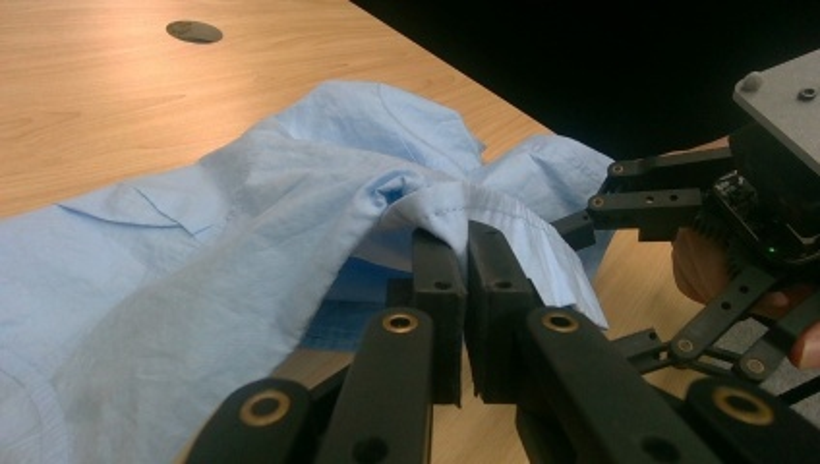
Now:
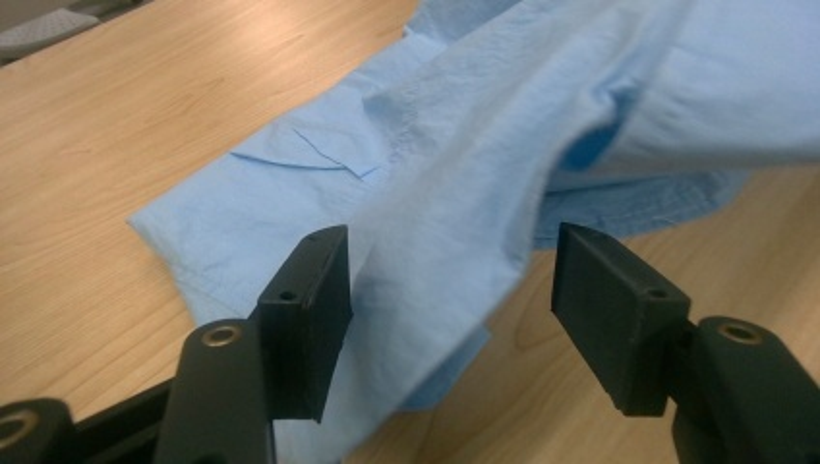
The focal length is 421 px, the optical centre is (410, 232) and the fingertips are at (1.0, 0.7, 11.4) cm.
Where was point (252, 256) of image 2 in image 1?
[55, 314]
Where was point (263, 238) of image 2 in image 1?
[75, 296]
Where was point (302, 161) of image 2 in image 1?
[138, 219]
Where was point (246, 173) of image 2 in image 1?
[73, 227]
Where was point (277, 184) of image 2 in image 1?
[106, 241]
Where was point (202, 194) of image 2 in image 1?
[8, 242]
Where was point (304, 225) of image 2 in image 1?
[126, 283]
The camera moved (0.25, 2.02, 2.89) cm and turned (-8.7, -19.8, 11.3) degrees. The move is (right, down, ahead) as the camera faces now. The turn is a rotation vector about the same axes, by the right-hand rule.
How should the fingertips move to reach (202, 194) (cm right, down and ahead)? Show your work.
Same point in image 1: (8, 242)
Lens distortion: small
With the camera's turn undone = (8, 242) rotated by (8.7, 19.8, -11.3) degrees = (226, 232)
Parallax in y = 232 - 194 = 38 px
Pixels from centre = 232 - 232 = 0 px
Depth = (focal length × move down - pixels from centre × move ahead) / parallax = (421 × 2.02 - 0 × 2.89) / 38 = (850.42 - 0) / 38 = 850.42 / 38 = 22.4 cm
Right of the camera = (x - centre x) × depth / focal length = (202 - 410) × 22.4 / 421 = -11.1 cm
Down from the camera = (y - centre y) × depth / focal length = (194 - 232) × 22.4 / 421 = -2.0 cm
From the fingertips = (right, down, depth) - fingertips = (-11.1, -2.0, 22.4) - (1.0, 0.7, 11.4) = (-12.1, -2.7, 11.0) cm
Would the fingertips close on that exact spot? no
